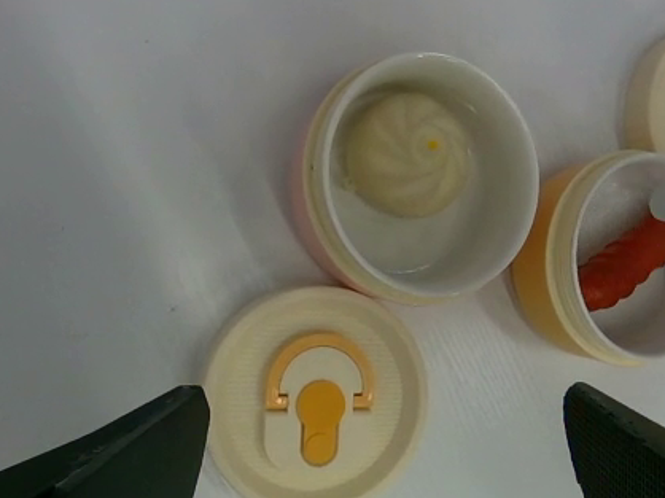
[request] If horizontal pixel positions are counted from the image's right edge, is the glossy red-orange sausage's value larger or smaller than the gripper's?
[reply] Smaller
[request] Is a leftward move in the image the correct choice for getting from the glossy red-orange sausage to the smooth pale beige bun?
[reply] Yes
